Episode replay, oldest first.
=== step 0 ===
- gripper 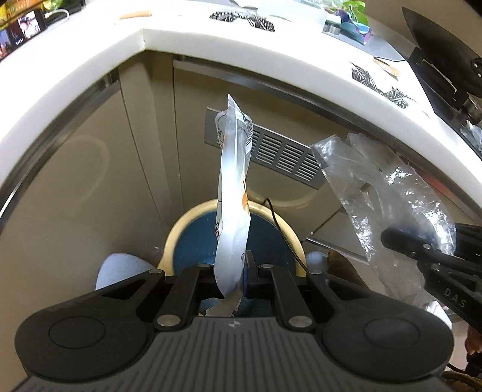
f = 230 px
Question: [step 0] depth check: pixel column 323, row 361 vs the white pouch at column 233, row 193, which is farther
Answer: The white pouch at column 233, row 193

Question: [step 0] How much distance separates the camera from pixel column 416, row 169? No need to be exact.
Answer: 26 centimetres

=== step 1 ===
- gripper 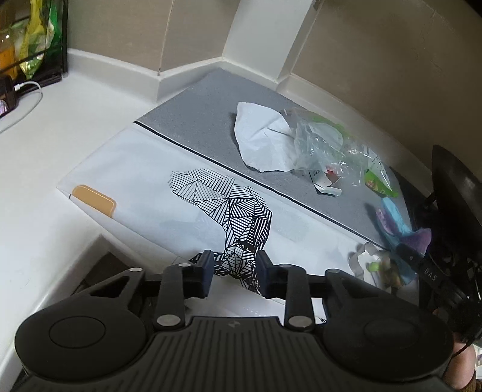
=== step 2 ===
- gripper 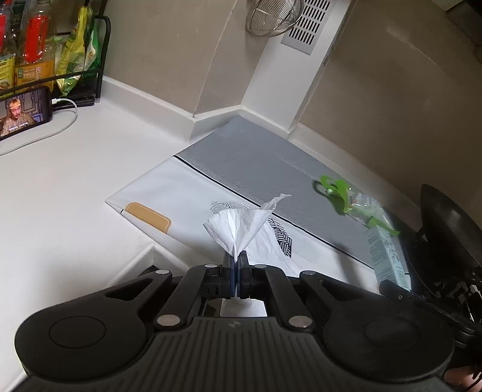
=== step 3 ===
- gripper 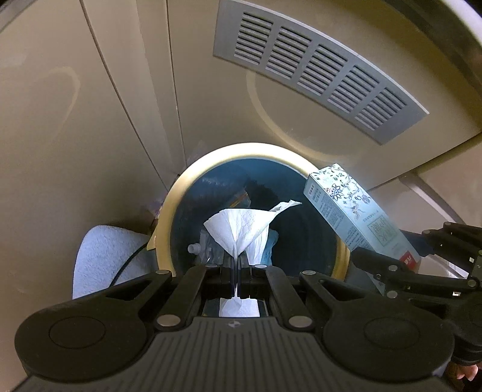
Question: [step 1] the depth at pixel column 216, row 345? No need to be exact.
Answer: 5 centimetres

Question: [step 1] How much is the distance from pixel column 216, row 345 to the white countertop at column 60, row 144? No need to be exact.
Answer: 32 centimetres

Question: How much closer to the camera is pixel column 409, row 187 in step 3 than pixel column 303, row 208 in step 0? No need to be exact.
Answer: 19 centimetres

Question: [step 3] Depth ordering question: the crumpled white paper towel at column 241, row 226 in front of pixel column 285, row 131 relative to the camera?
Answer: Yes

